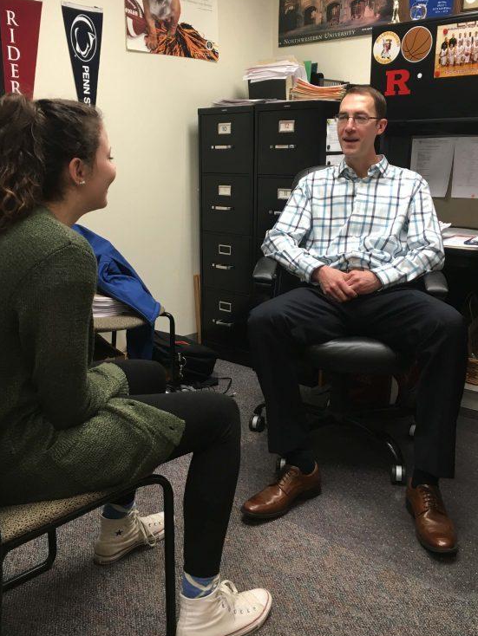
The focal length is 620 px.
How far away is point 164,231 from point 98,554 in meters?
1.98

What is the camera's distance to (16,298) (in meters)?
1.00

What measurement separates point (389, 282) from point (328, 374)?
23.2 inches

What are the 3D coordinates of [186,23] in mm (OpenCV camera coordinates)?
(-275, -1532, 3174)

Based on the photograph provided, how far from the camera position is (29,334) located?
1.01 m

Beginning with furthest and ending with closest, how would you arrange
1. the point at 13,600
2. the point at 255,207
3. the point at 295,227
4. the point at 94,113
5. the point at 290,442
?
the point at 255,207
the point at 295,227
the point at 290,442
the point at 13,600
the point at 94,113

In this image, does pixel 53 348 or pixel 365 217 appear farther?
pixel 365 217

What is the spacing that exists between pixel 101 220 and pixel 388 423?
64.0 inches

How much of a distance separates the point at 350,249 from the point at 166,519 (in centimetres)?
132

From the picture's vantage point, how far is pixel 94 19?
278cm

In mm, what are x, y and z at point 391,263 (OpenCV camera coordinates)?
(525, -187, 2145)

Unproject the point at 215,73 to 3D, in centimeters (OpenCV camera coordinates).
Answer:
(-13, -136, 339)

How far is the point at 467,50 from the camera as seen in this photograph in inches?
94.3

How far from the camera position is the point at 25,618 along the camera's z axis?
1.49 metres

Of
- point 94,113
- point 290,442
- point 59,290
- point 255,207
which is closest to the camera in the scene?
point 59,290

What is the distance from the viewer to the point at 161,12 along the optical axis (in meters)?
3.05

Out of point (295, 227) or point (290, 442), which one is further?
point (295, 227)

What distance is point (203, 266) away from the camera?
11.1ft

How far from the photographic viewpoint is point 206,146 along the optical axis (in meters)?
3.22

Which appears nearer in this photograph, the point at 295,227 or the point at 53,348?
the point at 53,348

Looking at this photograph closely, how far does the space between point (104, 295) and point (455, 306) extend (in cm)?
161

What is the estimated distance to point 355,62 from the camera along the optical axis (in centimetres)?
330

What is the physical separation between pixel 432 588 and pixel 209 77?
2.74 meters
